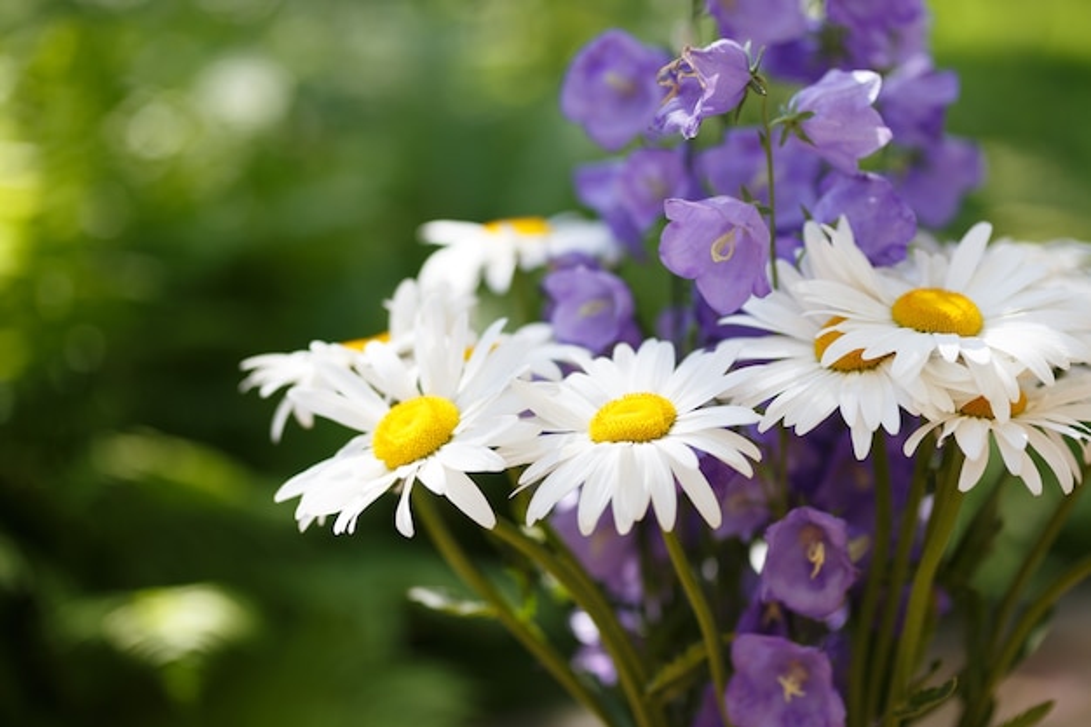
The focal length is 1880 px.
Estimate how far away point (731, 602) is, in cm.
47.8
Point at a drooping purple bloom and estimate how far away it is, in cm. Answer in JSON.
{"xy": [635, 190], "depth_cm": 48.1}
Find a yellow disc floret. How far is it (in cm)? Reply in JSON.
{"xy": [938, 312], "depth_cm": 41.3}
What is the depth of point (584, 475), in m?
0.396
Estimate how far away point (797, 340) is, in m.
0.425
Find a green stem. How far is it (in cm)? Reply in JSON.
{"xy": [896, 586], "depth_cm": 43.3}
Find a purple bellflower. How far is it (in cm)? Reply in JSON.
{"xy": [717, 250], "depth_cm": 42.5}
